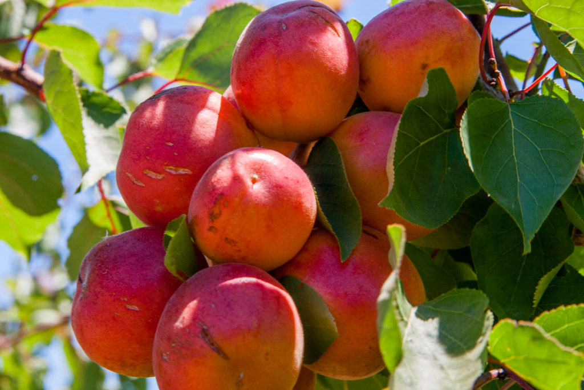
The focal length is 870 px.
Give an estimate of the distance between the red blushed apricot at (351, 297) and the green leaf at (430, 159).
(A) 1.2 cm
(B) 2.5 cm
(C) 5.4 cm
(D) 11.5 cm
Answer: (C)
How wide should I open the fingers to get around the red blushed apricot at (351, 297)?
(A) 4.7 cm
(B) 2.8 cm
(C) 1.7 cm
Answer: (A)
